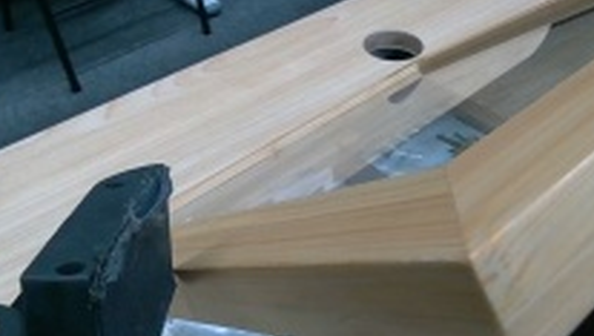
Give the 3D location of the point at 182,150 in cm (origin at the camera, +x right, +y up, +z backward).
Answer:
(-7.9, 1.1, -43.1)

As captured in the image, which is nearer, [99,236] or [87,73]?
[99,236]

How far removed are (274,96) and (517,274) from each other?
0.421 metres

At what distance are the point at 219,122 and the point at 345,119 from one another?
152 mm

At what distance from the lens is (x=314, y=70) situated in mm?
504

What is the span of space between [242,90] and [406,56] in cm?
14.0

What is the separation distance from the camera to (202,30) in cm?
195.5

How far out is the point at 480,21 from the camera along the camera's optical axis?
563 millimetres

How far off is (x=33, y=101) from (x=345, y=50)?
1.353 metres

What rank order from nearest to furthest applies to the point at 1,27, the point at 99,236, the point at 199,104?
the point at 99,236 → the point at 199,104 → the point at 1,27

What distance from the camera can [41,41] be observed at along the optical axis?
1900mm

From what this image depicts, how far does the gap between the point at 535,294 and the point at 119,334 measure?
5.3 centimetres

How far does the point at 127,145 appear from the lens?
1.428ft

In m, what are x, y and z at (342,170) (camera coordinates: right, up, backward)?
(0.022, -0.002, -0.305)

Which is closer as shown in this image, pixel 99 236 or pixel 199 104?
pixel 99 236

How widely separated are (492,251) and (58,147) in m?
0.415

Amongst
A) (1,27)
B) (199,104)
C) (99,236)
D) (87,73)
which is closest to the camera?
(99,236)

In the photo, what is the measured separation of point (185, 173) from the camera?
410mm

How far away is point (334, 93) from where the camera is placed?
18.93 inches

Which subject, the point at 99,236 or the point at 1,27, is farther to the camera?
the point at 1,27

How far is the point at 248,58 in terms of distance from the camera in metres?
0.520

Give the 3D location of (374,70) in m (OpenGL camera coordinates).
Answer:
(0.061, 0.076, -0.504)

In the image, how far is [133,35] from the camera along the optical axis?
1932mm
